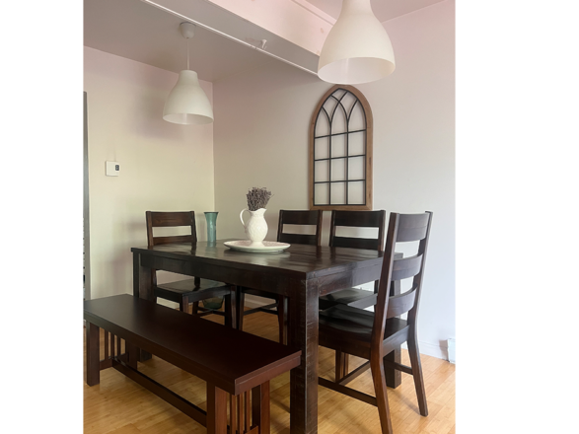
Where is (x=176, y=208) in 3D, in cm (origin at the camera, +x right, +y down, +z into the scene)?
(-108, -8, 381)

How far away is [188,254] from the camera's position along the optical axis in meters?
2.13

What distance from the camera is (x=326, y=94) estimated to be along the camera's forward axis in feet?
10.4

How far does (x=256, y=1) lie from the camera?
7.53ft

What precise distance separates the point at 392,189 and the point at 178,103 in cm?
156

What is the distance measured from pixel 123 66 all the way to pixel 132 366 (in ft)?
8.10

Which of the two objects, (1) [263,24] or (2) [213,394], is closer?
(2) [213,394]

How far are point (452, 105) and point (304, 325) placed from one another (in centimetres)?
171

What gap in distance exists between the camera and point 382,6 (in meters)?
2.63

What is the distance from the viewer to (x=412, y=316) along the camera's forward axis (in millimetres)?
1867

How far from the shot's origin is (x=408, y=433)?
5.69 feet

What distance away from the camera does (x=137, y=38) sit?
3.05m

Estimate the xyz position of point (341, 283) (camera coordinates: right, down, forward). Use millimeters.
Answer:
(227, 290, 1782)

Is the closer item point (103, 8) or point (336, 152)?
point (103, 8)

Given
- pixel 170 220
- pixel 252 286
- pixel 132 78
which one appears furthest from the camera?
pixel 132 78

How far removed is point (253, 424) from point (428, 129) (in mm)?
1996

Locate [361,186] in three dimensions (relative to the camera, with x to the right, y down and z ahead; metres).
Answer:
(0.52, -0.22, 2.99)

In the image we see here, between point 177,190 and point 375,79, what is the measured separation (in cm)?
228

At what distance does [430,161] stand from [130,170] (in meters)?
2.41

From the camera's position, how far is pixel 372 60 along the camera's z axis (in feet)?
7.04

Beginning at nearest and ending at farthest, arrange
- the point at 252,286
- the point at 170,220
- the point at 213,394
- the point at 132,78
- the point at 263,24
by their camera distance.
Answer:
1. the point at 213,394
2. the point at 252,286
3. the point at 263,24
4. the point at 170,220
5. the point at 132,78

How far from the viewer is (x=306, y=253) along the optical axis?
2.18 meters
